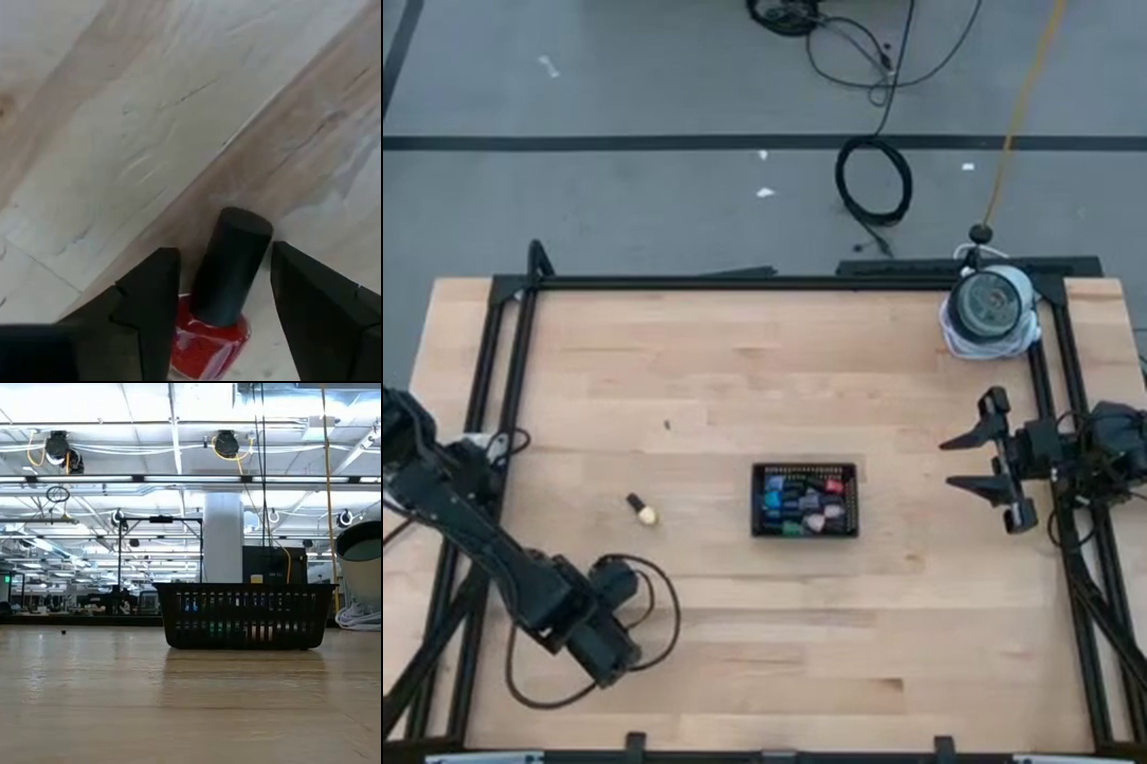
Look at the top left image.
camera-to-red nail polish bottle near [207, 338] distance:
103 mm.
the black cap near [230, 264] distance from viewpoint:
98 mm.
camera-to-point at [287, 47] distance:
91 mm.
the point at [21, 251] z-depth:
111 mm.
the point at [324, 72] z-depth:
93 mm.
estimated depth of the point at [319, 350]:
73 mm.
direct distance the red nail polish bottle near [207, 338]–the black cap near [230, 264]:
25 mm.
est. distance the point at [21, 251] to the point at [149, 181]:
49 mm.
